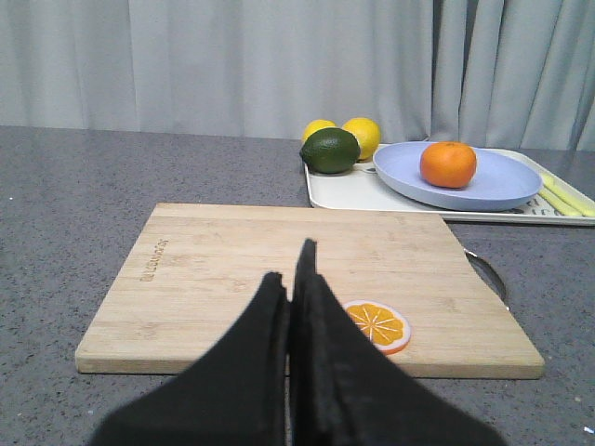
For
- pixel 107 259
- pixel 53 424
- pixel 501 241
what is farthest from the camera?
pixel 501 241

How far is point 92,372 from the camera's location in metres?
0.32

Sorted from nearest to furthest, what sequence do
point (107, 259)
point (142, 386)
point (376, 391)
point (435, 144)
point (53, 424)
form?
point (376, 391), point (53, 424), point (142, 386), point (107, 259), point (435, 144)

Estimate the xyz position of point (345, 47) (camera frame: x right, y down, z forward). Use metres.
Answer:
(0.080, -0.262, 0.775)

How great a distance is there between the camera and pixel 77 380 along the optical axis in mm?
311

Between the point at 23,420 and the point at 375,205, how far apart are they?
1.408ft

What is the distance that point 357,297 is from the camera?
0.39m

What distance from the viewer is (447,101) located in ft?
2.68

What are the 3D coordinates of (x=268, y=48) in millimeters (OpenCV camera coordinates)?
(-51, -259, 769)

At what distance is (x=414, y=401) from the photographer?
0.07 metres

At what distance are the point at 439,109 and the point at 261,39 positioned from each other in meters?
0.34

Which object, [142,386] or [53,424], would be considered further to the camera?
[142,386]

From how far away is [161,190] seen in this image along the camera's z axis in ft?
1.97

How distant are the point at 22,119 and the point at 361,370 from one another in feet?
2.94

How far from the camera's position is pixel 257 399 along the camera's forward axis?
6.4 centimetres

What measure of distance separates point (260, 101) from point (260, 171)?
18.2 centimetres

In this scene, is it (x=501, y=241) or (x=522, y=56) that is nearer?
(x=501, y=241)

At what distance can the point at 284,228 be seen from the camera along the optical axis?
48.9 centimetres

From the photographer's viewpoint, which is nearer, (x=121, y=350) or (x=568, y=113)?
(x=121, y=350)

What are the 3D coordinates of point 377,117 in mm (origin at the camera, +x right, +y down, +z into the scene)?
(146, -156, 837)

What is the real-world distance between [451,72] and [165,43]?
19.11 inches

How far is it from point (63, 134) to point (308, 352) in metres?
0.82

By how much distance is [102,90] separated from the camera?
784 millimetres
